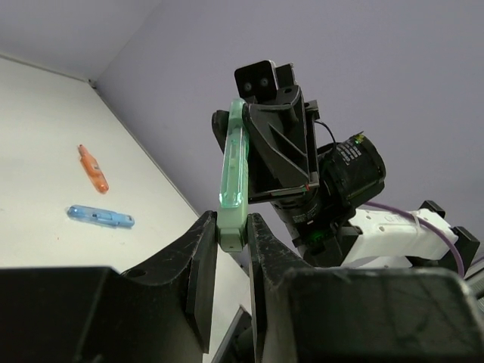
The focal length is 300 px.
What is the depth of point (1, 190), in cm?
38.7
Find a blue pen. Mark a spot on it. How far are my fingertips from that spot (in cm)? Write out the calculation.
Where the fingertips would meet: at (232, 217), depth ≈ 14.9 cm
Blue pen: at (83, 213), depth ≈ 46.0 cm
Forward = object depth - fingertip depth = 46.0 - 14.9 = 31.1 cm
Right of the fingertips ≈ -24.5 cm
Down from the fingertips ≈ 2.8 cm
Straight-line distance = √(forward² + right² + down²) = √(31.1² + (-24.5)² + 2.8²) = 39.7 cm
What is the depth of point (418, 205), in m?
0.702
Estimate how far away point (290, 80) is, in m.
0.303
